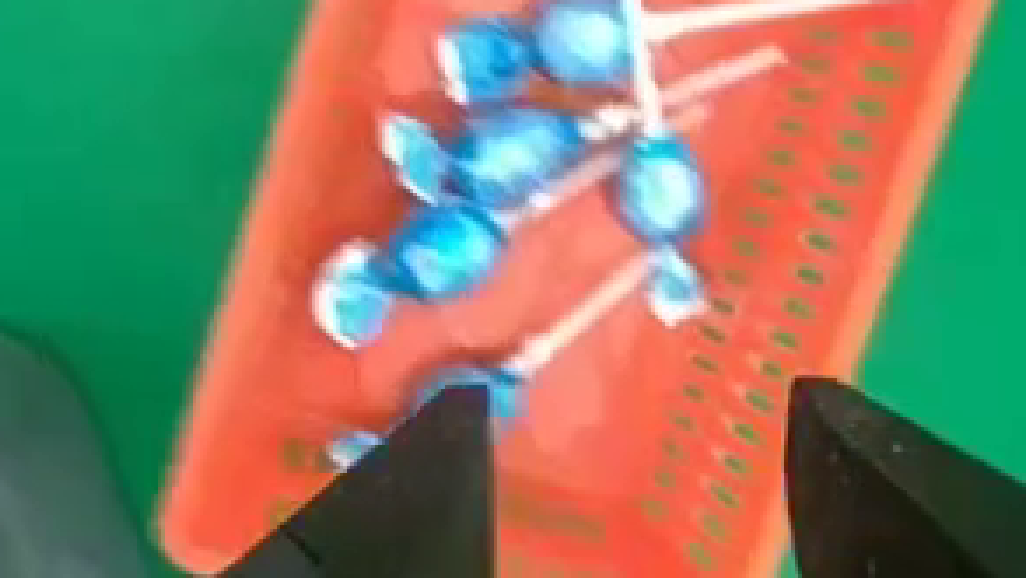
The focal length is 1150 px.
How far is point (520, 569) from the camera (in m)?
0.233
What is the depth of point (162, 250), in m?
0.248
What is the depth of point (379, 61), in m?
0.244
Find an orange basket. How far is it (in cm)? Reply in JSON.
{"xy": [600, 211], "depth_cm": 25.8}
